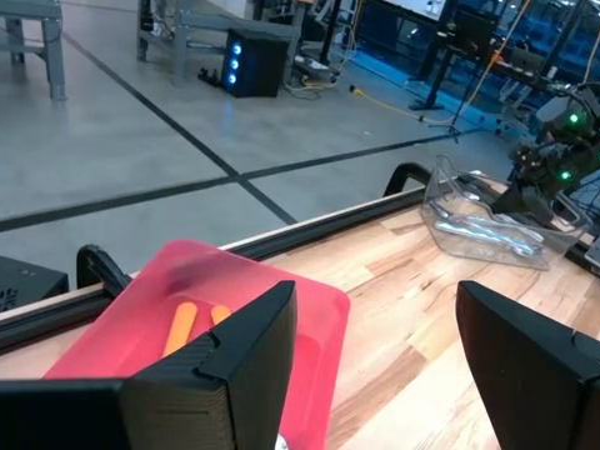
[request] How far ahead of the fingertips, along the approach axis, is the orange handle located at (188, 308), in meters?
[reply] 0.253m in the pointing direction.
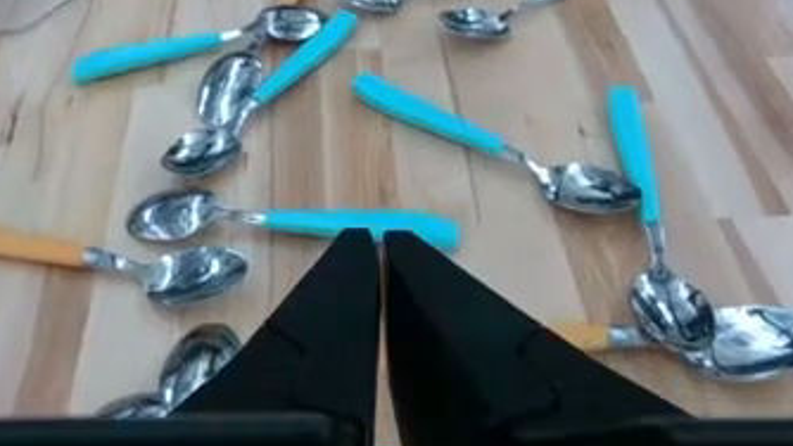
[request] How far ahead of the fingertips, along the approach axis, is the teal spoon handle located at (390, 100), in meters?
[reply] 0.385m in the pointing direction.
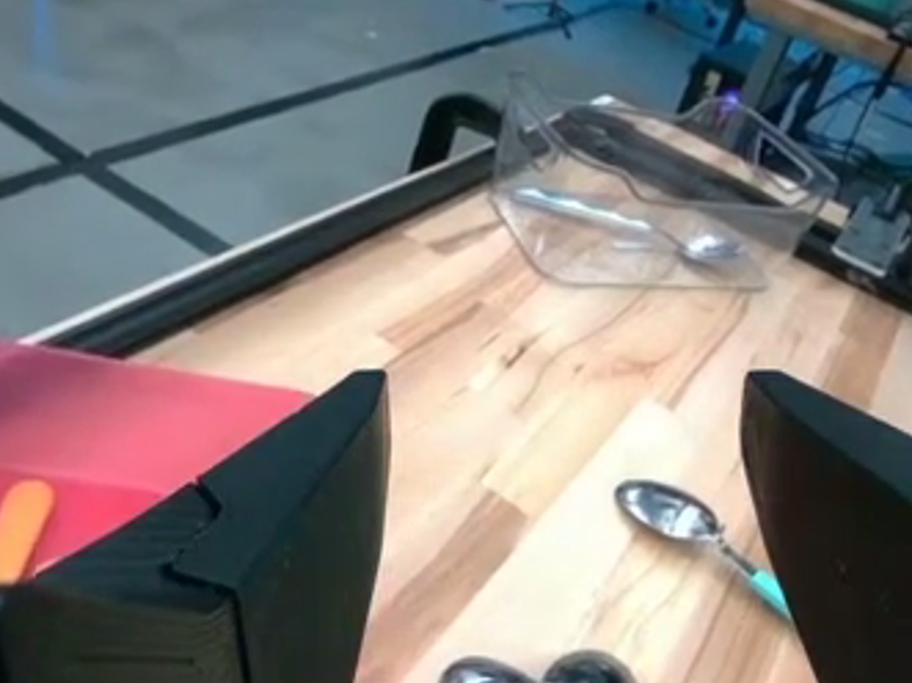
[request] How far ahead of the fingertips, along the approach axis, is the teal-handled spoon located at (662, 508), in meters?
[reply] 0.322m in the pointing direction.
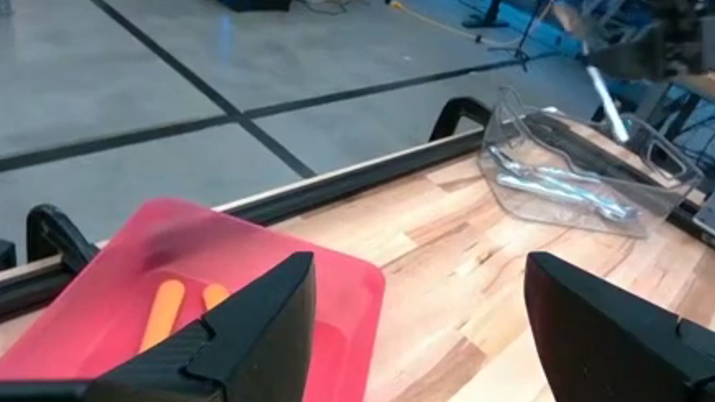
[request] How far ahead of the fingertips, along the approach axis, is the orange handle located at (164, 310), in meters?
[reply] 0.232m in the pointing direction.
